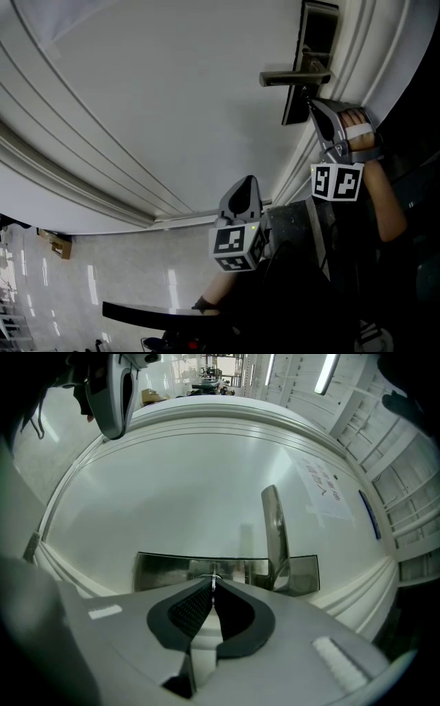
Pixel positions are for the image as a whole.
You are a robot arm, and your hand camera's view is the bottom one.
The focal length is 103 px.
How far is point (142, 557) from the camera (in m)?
0.14
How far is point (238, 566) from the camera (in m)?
0.15
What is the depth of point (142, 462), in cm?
24.8
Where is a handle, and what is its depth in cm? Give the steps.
Pixel: (274, 533)
Opposite edges: (266, 538), (287, 536)
Size in pixels = sqrt((287 - 266)^2 + (538 - 536)^2) = 21 px
True size ≈ 2.3 cm
Depth = focal length * true size / size in pixels = 103 * 2.3 / 21 = 11.3 cm
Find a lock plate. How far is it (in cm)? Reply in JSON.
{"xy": [166, 570], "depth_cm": 13.7}
